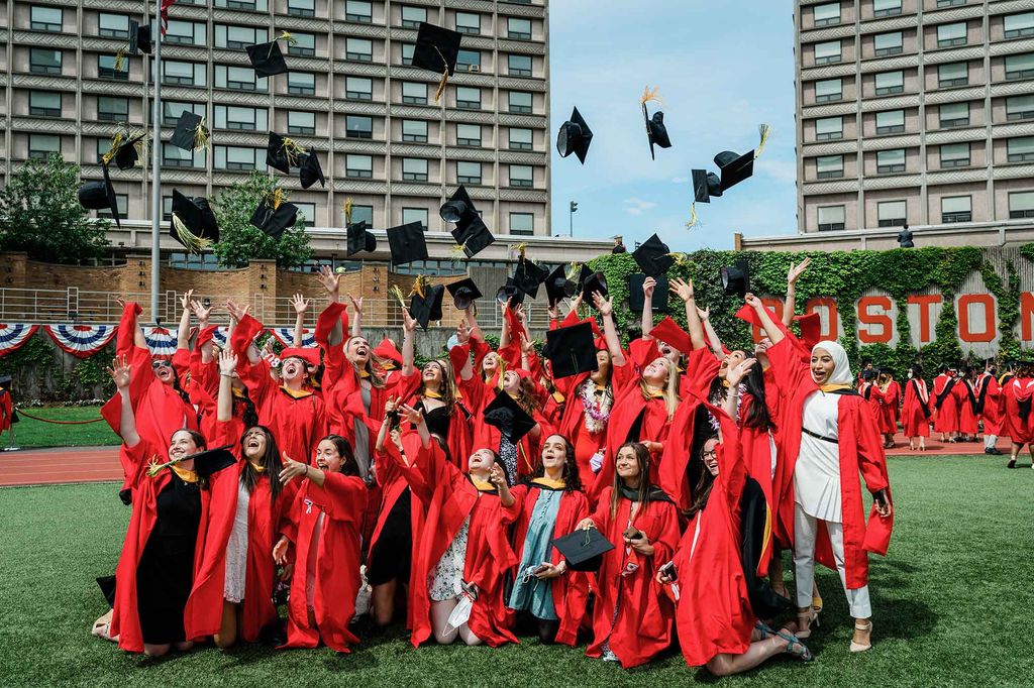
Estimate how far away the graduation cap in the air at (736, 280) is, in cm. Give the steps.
Edge pixels: (740, 259), (740, 297)
Physical size ≈ 40.7 cm
Size in pixels = 297 − 259 = 38 px
Focal length ≈ 760 px
Depth = focal length × physical size ÷ size in pixels = 760 × 40.7 ÷ 38 = 814.0 cm
